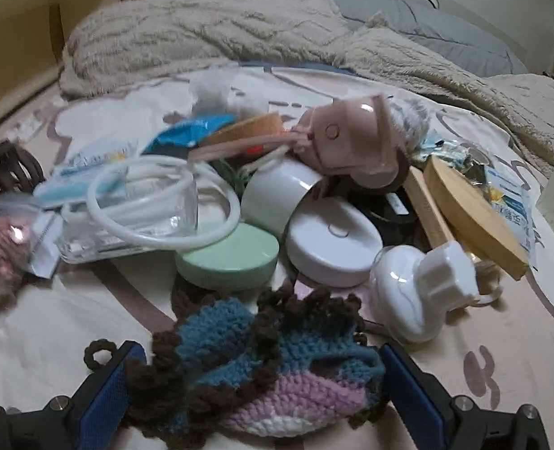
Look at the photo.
Operator: Which one's further back, the white plug at (423, 291) or the white round case at (332, 246)?
Robot: The white round case
Operator: Of the green round case at (227, 259) and the spot at (218, 42), which is a longer way from the camera?
Robot: The spot at (218, 42)
Operator: Which one is less deep in the scene, the spot at (135, 182) or the spot at (233, 114)?
Robot: The spot at (135, 182)
